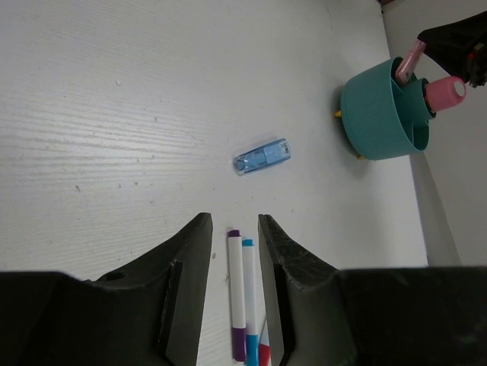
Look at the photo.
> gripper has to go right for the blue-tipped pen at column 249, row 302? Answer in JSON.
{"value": true}
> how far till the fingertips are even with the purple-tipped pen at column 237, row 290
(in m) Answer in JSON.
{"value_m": 0.024}
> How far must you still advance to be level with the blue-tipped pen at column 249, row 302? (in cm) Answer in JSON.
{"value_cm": 1.7}
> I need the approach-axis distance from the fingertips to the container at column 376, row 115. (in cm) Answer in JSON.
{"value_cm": 26.0}
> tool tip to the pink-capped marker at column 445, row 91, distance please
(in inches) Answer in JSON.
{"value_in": 15.8}
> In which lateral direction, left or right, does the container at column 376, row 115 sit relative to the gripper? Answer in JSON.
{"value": "right"}
